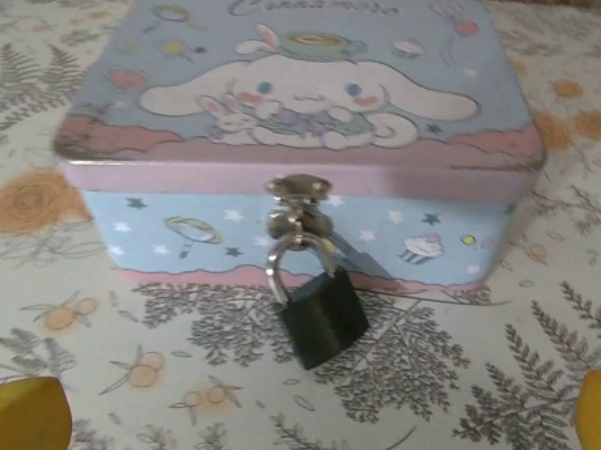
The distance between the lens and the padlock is nineteen centimetres.
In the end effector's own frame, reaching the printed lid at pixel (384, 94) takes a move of three centimetres right, three centimetres up and thirteen centimetres forward.
